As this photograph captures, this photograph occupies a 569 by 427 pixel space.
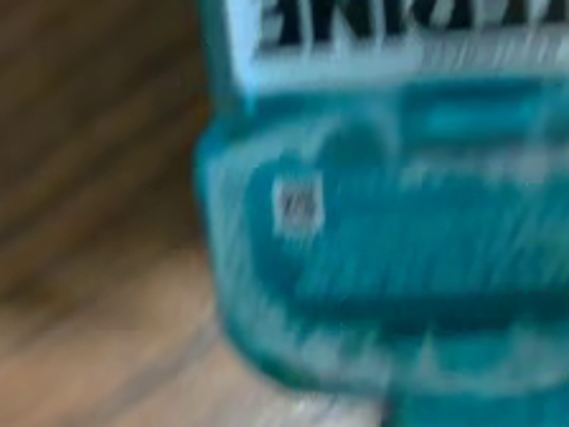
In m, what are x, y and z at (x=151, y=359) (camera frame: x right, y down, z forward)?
(-0.021, 0.024, 0.139)

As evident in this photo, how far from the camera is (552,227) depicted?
3.60 inches

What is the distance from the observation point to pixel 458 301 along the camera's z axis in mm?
95

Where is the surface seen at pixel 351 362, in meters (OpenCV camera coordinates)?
(0.008, 0.018, 0.099)

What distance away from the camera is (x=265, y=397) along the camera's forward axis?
13.8cm

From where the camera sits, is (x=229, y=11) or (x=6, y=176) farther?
(x=6, y=176)

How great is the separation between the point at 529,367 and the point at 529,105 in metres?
0.031

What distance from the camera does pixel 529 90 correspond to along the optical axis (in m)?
0.091

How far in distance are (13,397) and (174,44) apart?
0.209ft

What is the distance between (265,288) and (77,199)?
50 millimetres

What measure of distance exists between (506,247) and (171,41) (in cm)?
6.5

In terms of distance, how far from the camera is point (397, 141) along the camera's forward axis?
3.69 inches

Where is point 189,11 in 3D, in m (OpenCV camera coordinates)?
(-0.014, -0.030, 0.132)

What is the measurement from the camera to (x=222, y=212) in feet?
0.325

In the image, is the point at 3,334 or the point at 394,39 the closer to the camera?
the point at 394,39

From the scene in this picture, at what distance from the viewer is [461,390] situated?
0.097 metres

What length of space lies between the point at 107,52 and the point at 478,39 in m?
0.064

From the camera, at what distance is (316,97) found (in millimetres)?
96

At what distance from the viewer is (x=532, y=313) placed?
94mm

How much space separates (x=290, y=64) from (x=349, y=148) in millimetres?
12

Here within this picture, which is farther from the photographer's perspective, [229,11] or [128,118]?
[128,118]
